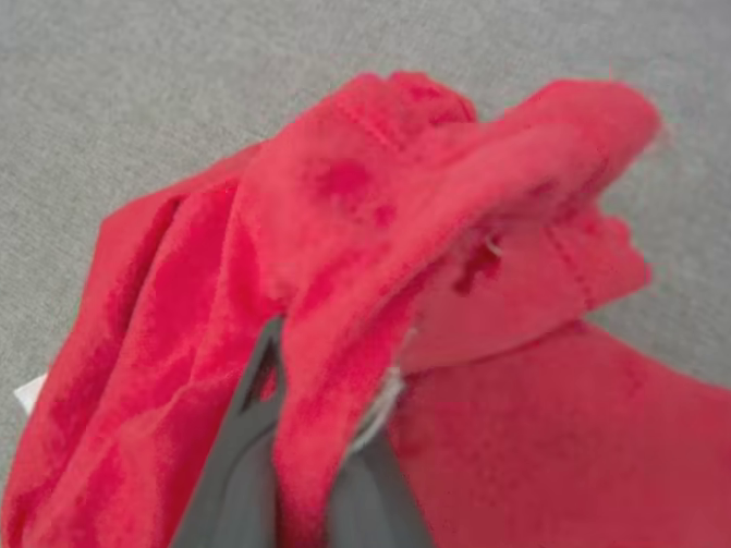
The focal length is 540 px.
* **the spot at pixel (126, 63) depth:** 201 mm
* **the spot at pixel (169, 178) depth:** 186 mm
* **the spot at pixel (36, 107) depth:** 198 mm
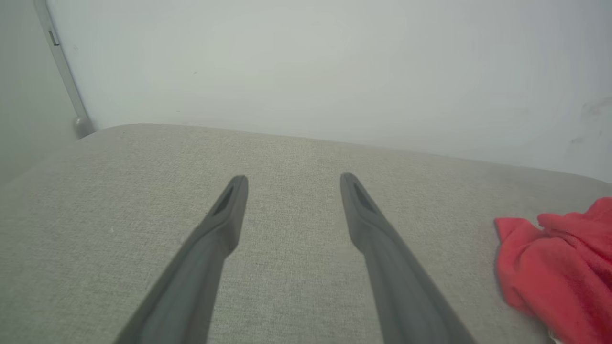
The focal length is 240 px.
* **the spot at pixel (299, 150) depth:** 392 mm
* **the spot at pixel (405, 156) depth:** 416 mm
* **the spot at pixel (296, 223) depth:** 249 mm
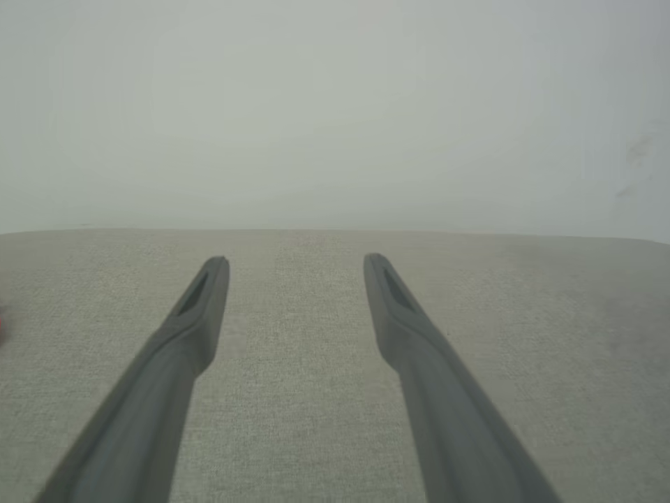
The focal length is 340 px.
* **the spot at pixel (121, 158) depth:** 553 mm
* **the spot at pixel (87, 226) depth:** 604 mm
* **the spot at pixel (457, 382) depth:** 66 mm
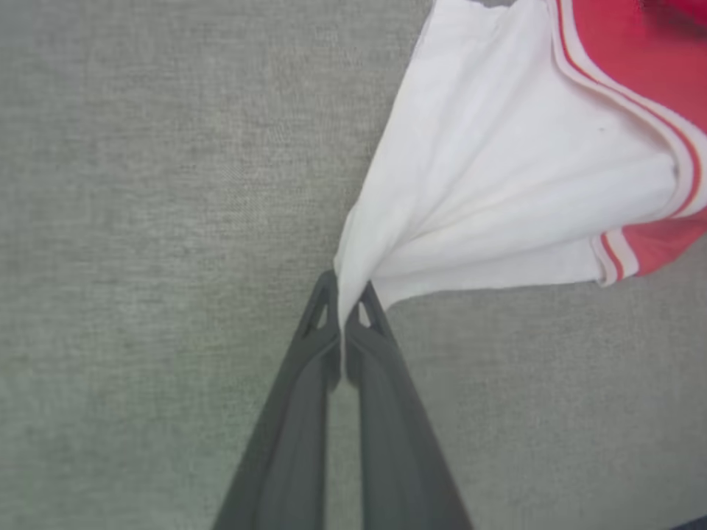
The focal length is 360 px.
* **the spot at pixel (490, 191) depth:** 125 mm
* **the spot at pixel (697, 358) depth:** 144 mm
* **the spot at pixel (666, 48) depth:** 137 mm
